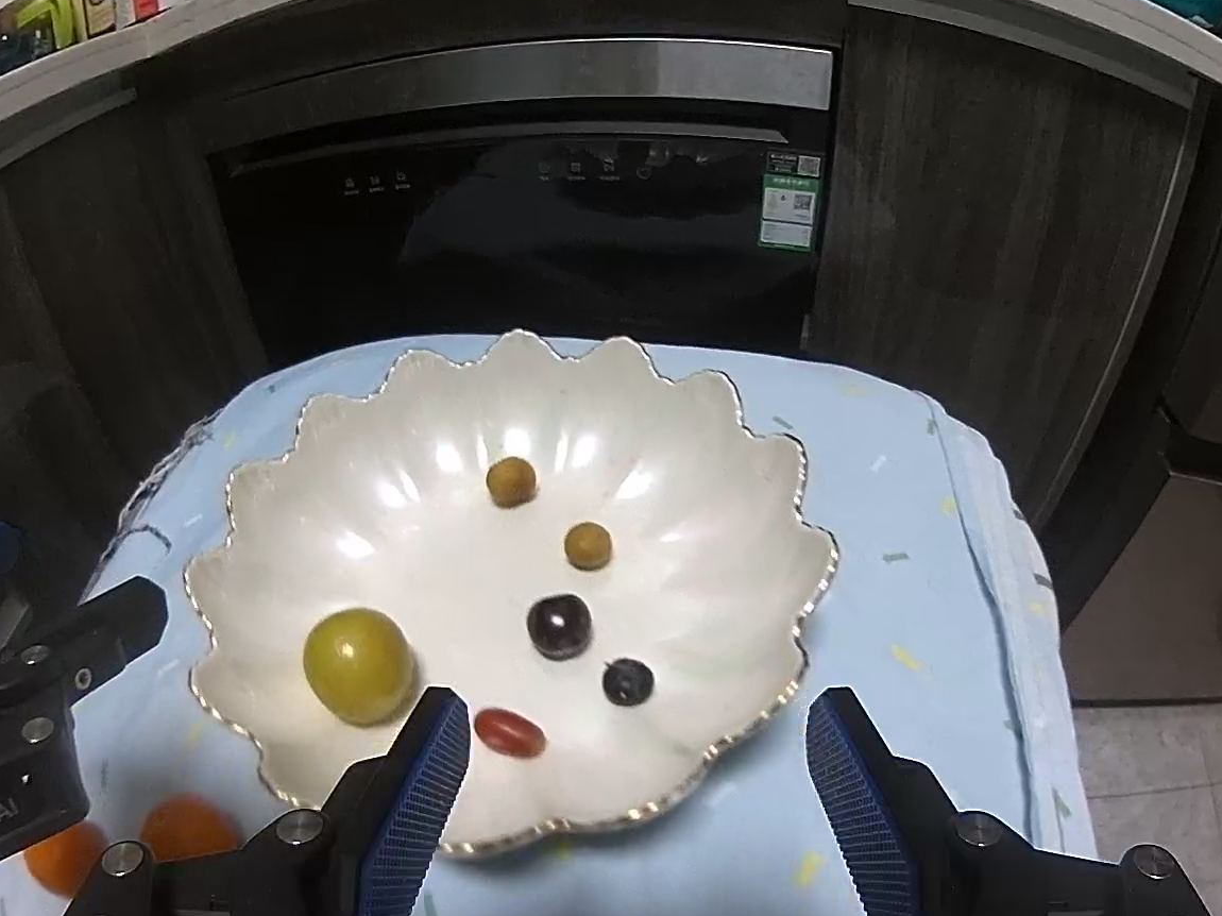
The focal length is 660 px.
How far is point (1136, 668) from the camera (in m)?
0.662
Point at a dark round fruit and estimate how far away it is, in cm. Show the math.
Position in the image: (560, 625)
Endpoints: (553, 596), (566, 659)
Apparent span = √((566 − 553)² + (659 − 596)²) = 64 px
Physical span ≈ 2.8 cm
Distance = focal length × physical span / apparent span = 660 × 2.8 / 64 = 28.9 cm
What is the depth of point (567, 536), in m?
0.315
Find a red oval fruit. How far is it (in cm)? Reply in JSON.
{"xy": [512, 735], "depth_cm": 24.6}
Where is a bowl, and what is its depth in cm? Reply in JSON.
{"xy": [376, 510], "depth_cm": 33.6}
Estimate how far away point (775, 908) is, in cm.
21.2
